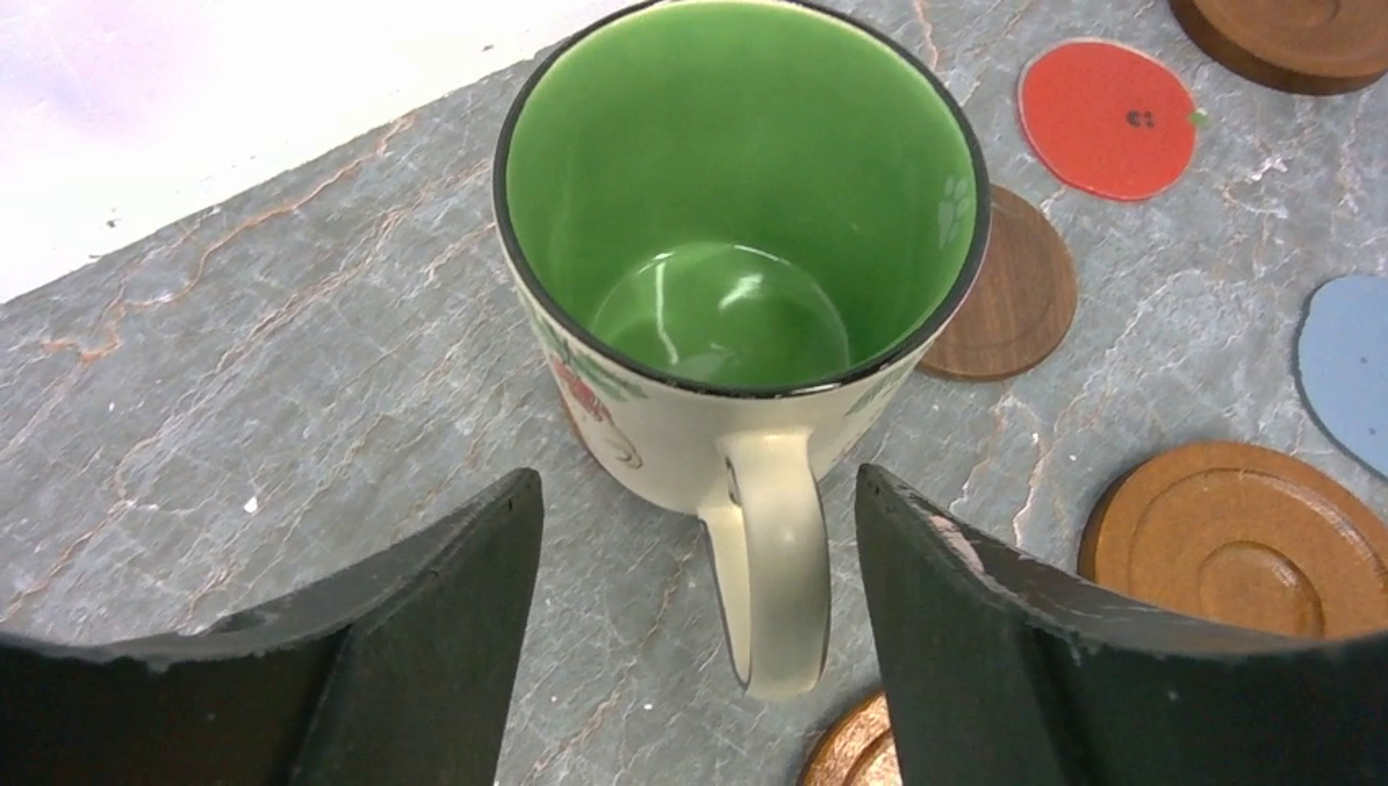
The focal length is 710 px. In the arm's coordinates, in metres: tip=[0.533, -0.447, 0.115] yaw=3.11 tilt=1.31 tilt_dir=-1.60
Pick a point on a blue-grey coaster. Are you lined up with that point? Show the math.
Blue-grey coaster: at (1342, 347)
Where the gripper would land if lowered vertically: (693, 567)
Offset right in the picture ≈ 0.249 m
Offset up in the picture ≈ 0.082 m
Picture right, in the arm's axes = (cos(yaw), sin(yaw)) = (cos(3.11), sin(3.11)) = (-1.000, 0.032)
Picture up, in the arm's axes = (-sin(yaw), cos(yaw)) = (-0.032, -1.000)
Move = offset right · picture right + offset up · picture up = 0.249 · (-1.000, 0.032) + 0.082 · (-0.032, -1.000) = (-0.252, -0.074) m
Target = tip + move = (0.533, -0.447) + (-0.252, -0.074) = (0.281, -0.521) m
Length of the move = √((-0.252)² + (-0.074)²) = 0.263 m
Lined up (within 0.02 m)? 0.263 ≥ 0.02, so no
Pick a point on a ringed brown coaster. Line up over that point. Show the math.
Ringed brown coaster: at (1009, 326)
Where the gripper would land if lowered vertically: (693, 567)
Offset right in the picture ≈ 0.117 m
Offset up in the picture ≈ 0.086 m
Picture right, in the arm's axes = (cos(yaw), sin(yaw)) = (cos(3.11), sin(3.11)) = (-1.000, 0.032)
Picture up, in the arm's axes = (-sin(yaw), cos(yaw)) = (-0.032, -1.000)
Move = offset right · picture right + offset up · picture up = 0.117 · (-1.000, 0.032) + 0.086 · (-0.032, -1.000) = (-0.120, -0.082) m
Target = tip + move = (0.533, -0.447) + (-0.120, -0.082) = (0.413, -0.529) m
Length of the move = √((-0.120)² + (-0.082)²) = 0.145 m
Lined up before moving (within 0.02 m)? 0.145 ≥ 0.02, so no
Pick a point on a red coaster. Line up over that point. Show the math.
Red coaster: at (1105, 105)
Where the gripper would land if lowered vertically: (693, 567)
Offset right in the picture ≈ 0.181 m
Offset up in the picture ≈ 0.199 m
Picture right, in the arm's axes = (cos(yaw), sin(yaw)) = (cos(3.11), sin(3.11)) = (-1.000, 0.032)
Picture up, in the arm's axes = (-sin(yaw), cos(yaw)) = (-0.032, -1.000)
Move = offset right · picture right + offset up · picture up = 0.181 · (-1.000, 0.032) + 0.199 · (-0.032, -1.000) = (-0.187, -0.193) m
Target = tip + move = (0.533, -0.447) + (-0.187, -0.193) = (0.346, -0.640) m
Length of the move = √((-0.187)² + (-0.193)²) = 0.269 m
Lined up before moving (within 0.02 m)? 0.269 ≥ 0.02, so no
